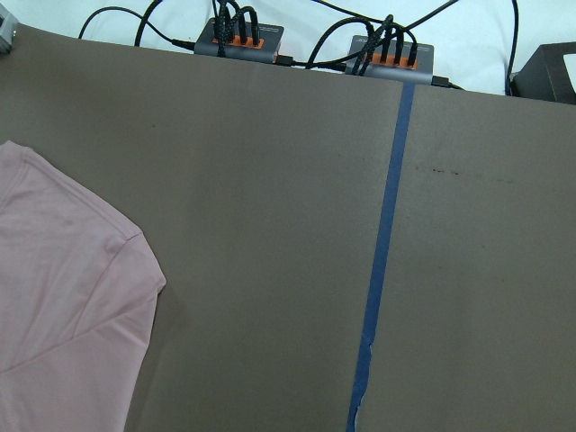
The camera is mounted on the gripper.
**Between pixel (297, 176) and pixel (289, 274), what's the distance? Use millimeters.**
82 millimeters

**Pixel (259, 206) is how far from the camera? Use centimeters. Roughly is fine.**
35 centimeters

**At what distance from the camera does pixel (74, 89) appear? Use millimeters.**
387 millimeters

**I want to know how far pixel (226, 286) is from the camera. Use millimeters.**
329 millimeters

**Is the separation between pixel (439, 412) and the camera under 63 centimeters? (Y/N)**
Y

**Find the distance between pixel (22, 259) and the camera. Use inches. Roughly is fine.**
14 inches

